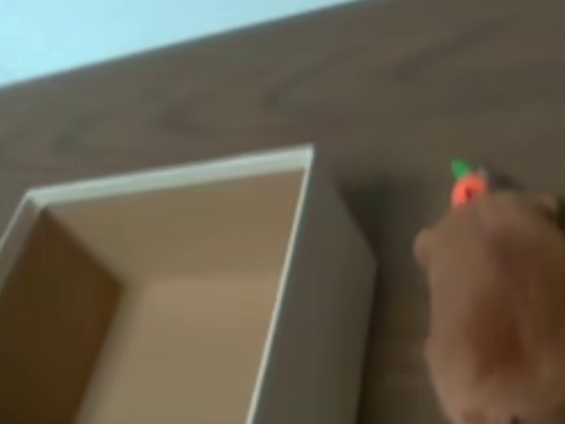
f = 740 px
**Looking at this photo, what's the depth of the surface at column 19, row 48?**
28.7 in

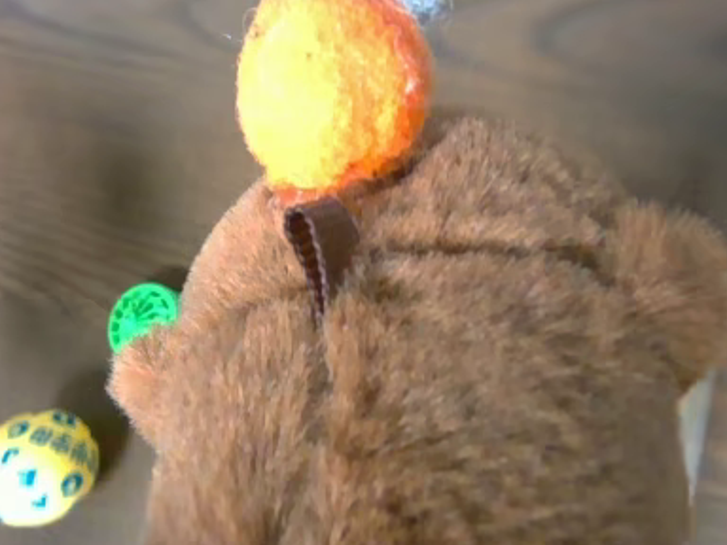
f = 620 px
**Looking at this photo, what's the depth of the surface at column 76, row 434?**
15.1 in

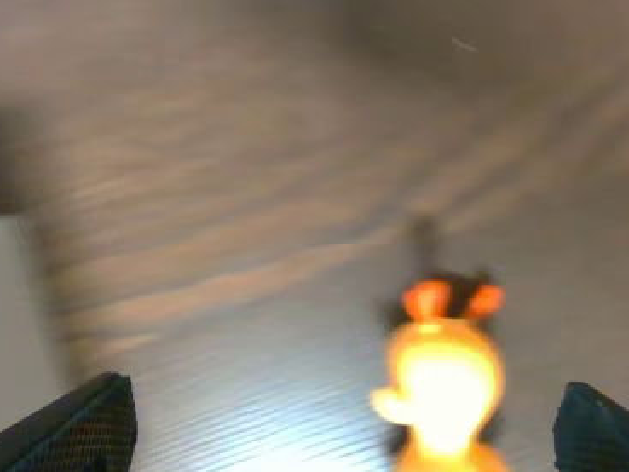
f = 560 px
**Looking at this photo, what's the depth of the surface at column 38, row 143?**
12.1 in

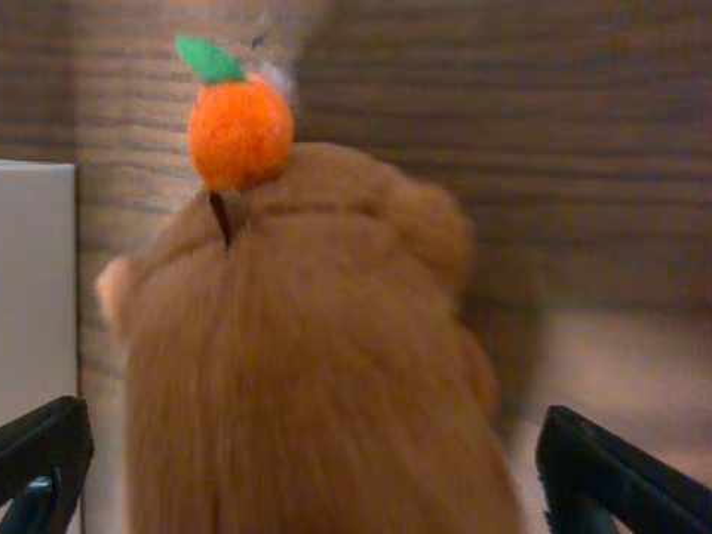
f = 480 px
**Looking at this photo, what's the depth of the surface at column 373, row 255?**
4.5 in

